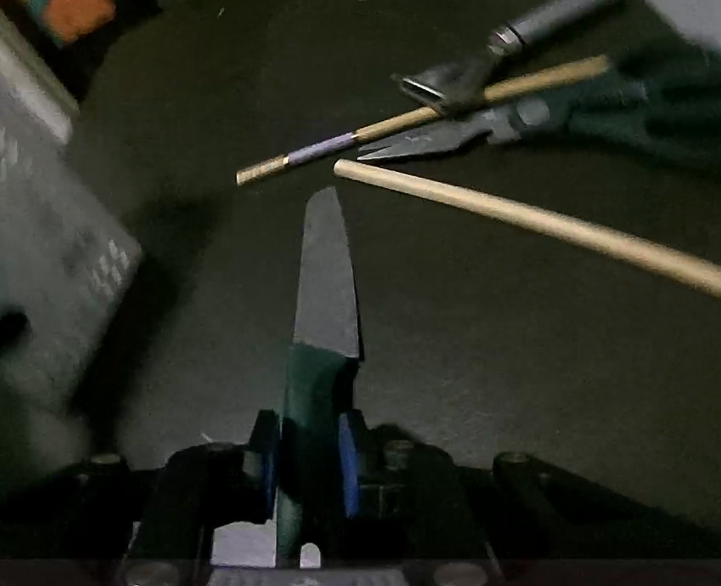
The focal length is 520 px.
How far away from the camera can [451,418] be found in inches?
6.84

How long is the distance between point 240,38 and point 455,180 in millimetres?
284

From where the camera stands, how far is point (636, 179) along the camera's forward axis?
0.645 feet

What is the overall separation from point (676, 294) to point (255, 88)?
0.29 meters

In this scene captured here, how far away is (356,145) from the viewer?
269 millimetres

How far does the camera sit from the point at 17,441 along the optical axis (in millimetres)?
240

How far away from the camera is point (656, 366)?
0.16 meters

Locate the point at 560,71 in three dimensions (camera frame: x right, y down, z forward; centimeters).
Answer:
(10.4, -11.2, 23.9)

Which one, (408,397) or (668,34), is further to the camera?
(668,34)

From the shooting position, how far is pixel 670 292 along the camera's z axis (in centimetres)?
16.7

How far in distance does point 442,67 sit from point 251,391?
0.20 metres

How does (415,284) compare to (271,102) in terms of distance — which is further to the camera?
(271,102)

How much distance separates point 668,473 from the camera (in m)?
0.14

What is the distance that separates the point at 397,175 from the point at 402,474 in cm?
17.3

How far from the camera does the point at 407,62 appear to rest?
297mm

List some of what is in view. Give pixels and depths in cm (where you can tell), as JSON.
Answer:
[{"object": "scissors", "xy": [584, 118], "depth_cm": 21.3}, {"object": "peeler", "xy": [506, 54], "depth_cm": 25.8}, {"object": "knife", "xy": [324, 295]}, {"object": "plain chopstick", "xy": [601, 241], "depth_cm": 18.5}, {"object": "table", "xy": [443, 373], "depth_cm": 18.4}, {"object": "purple-banded chopstick", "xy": [414, 118], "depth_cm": 25.9}]

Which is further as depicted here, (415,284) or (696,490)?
(415,284)

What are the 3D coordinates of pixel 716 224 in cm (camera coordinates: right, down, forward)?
(14.2, -2.7, 17.2)
